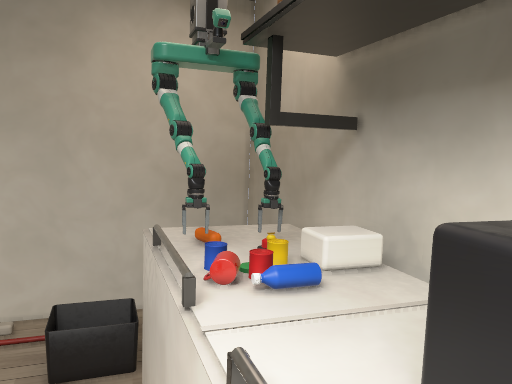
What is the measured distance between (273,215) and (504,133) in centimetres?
185.4

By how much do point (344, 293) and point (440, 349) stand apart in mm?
659

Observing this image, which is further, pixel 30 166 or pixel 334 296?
pixel 30 166

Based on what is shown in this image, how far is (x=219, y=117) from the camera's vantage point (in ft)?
10.880

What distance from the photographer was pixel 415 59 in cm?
161.1

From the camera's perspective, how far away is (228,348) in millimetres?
887

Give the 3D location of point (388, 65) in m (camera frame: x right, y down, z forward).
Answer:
(0.568, -0.542, 1.764)

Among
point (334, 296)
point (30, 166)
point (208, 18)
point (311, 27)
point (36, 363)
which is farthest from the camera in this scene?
point (30, 166)

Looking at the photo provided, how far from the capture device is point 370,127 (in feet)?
6.179

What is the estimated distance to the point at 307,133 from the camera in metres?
2.466

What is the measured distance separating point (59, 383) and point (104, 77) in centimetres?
201.9

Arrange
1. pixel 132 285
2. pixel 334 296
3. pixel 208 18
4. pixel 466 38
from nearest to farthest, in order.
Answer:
pixel 334 296
pixel 466 38
pixel 208 18
pixel 132 285

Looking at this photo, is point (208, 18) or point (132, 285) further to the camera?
point (132, 285)

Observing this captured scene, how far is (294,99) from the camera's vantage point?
8.638 feet

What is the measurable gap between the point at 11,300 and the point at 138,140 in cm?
145.7

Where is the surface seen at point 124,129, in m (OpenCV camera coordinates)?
(-0.983, -0.467, 3.076)

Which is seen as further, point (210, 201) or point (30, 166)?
point (210, 201)

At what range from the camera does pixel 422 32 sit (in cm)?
157.5

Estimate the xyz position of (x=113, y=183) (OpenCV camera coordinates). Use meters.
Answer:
(-1.071, -0.064, 3.091)

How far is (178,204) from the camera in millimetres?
3278

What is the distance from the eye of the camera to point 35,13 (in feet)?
9.182

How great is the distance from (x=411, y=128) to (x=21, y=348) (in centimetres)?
259.9

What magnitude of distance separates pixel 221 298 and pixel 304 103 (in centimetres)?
161.6
